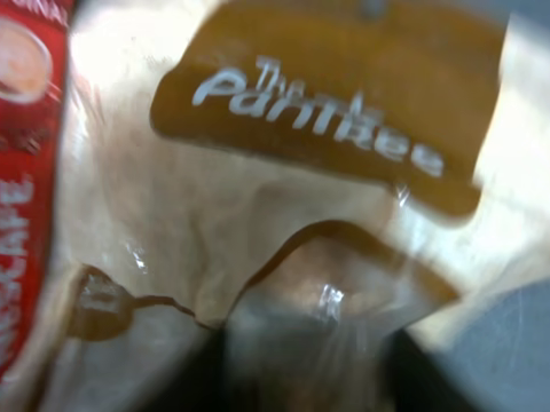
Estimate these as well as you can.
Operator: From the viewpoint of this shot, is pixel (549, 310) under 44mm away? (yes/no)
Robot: No
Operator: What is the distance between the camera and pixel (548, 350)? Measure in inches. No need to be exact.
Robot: 4in, roughly.
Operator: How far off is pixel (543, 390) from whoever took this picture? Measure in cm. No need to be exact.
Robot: The depth is 10cm.
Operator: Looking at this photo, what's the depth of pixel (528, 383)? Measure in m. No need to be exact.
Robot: Roughly 0.09m.
